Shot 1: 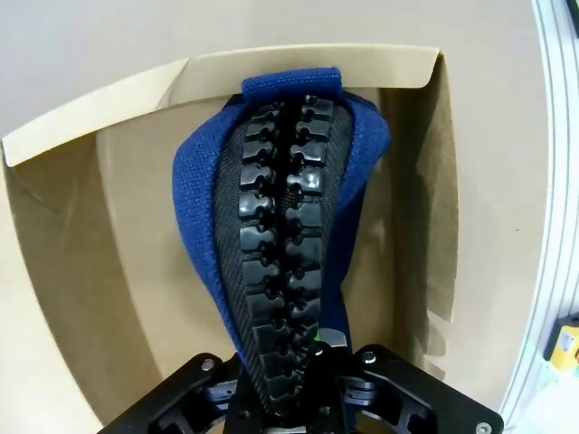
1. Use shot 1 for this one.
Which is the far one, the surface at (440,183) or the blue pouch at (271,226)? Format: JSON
{"estimate": "surface at (440,183)"}
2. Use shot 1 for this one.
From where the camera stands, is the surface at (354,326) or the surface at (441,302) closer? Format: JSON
{"estimate": "surface at (441,302)"}
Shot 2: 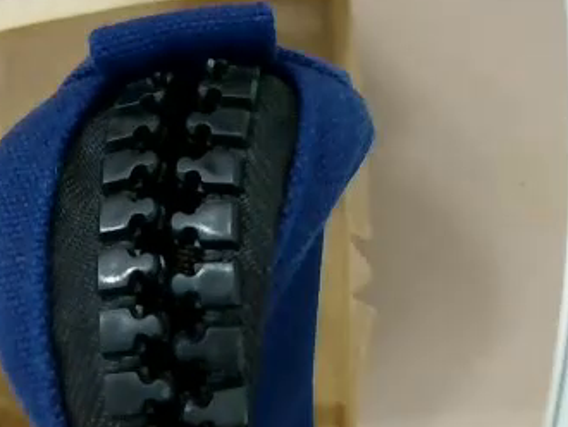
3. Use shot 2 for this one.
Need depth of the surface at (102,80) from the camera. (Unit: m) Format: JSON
{"estimate_m": 0.088}
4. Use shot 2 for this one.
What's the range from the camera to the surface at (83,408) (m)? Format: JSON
{"estimate_m": 0.069}
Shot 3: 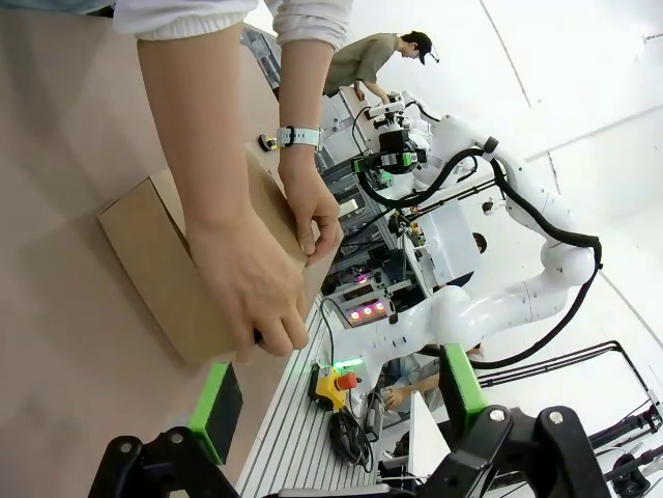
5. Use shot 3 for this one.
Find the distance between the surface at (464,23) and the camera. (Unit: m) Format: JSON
{"estimate_m": 3.154}
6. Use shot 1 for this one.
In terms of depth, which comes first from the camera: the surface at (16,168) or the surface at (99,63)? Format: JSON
{"estimate": "surface at (16,168)"}
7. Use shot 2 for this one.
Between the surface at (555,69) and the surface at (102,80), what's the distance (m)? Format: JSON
{"estimate_m": 0.286}
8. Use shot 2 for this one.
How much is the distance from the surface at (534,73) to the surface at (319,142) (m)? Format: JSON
{"estimate_m": 0.264}
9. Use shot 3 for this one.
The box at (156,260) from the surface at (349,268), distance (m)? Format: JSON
{"estimate_m": 2.562}
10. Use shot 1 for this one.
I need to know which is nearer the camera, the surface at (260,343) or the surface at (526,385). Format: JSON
{"estimate": "surface at (260,343)"}
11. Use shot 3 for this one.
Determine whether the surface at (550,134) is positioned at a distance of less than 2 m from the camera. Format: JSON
{"estimate": false}
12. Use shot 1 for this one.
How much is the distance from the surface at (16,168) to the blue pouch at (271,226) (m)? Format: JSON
{"estimate_m": 0.128}
